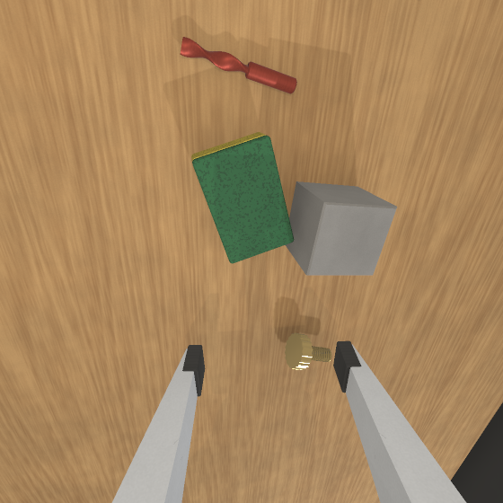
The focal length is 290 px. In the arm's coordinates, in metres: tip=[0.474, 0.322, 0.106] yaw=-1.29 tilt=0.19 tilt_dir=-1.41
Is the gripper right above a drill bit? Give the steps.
Drill bit: at (236, 65)
Where the gripper would land: (233, 248)
Error right in the picture ≈ 0.007 m
Error up in the picture ≈ 0.145 m
Picture right, in the arm's axes = (cos(yaw), sin(yaw)) = (cos(-1.29), sin(-1.29)) = (0.277, -0.961)
Picture up, in the arm's axes = (-sin(yaw), cos(yaw)) = (0.961, 0.277)
Move = error right × picture right + error up × picture up = 0.007 × (0.277, -0.961) + 0.145 × (0.961, 0.277) = (0.141, 0.033) m
New position = tip + move = (0.474, 0.322) + (0.141, 0.033) = (0.615, 0.355) m
Distance to move = √(0.141² + 0.033²) = 0.145 m
Lined up (within 0.02 m)? 0.145 ≥ 0.02, so no
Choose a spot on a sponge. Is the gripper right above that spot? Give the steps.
Sponge: at (244, 196)
Where the gripper would land: (233, 248)
Error right in the picture ≈ 0.006 m
Error up in the picture ≈ 0.058 m
Picture right, in the arm's axes = (cos(yaw), sin(yaw)) = (cos(-1.29), sin(-1.29)) = (0.277, -0.961)
Picture up, in the arm's axes = (-sin(yaw), cos(yaw)) = (0.961, 0.277)
Move = error right × picture right + error up × picture up = 0.006 × (0.277, -0.961) + 0.058 × (0.961, 0.277) = (0.057, 0.010) m
New position = tip + move = (0.474, 0.322) + (0.057, 0.010) = (0.531, 0.332) m
Distance to move = √(0.057² + 0.010²) = 0.058 m
Lined up (within 0.02 m)? 0.058 ≥ 0.02, so no
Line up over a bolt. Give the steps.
Bolt: at (304, 352)
Where the gripper would land: (233, 248)
Error right in the picture ≈ 0.066 m
Error up in the picture ≈ -0.116 m
Picture right, in the arm's axes = (cos(yaw), sin(yaw)) = (cos(-1.29), sin(-1.29)) = (0.277, -0.961)
Picture up, in the arm's axes = (-sin(yaw), cos(yaw)) = (0.961, 0.277)
Move = error right × picture right + error up × picture up = 0.066 × (0.277, -0.961) + (-0.116) × (0.961, 0.277) = (-0.093, -0.096) m
New position = tip + move = (0.474, 0.322) + (-0.093, -0.096) = (0.381, 0.226) m
Distance to move = √((-0.093)² + (-0.096)²) = 0.134 m
Already lined up (within 0.02 m)? 0.134 ≥ 0.02, so no
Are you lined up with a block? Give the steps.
Block: at (338, 229)
Where the gripper would land: (233, 248)
Error right in the picture ≈ 0.071 m
Error up in the picture ≈ 0.038 m
Picture right, in the arm's axes = (cos(yaw), sin(yaw)) = (cos(-1.29), sin(-1.29)) = (0.277, -0.961)
Picture up, in the arm's axes = (-sin(yaw), cos(yaw)) = (0.961, 0.277)
Move = error right × picture right + error up × picture up = 0.071 × (0.277, -0.961) + 0.038 × (0.961, 0.277) = (0.056, -0.058) m
New position = tip + move = (0.474, 0.322) + (0.056, -0.058) = (0.530, 0.264) m
Distance to move = √(0.056² + (-0.058)²) = 0.081 m
Lined up (within 0.02 m)? 0.081 ≥ 0.02, so no
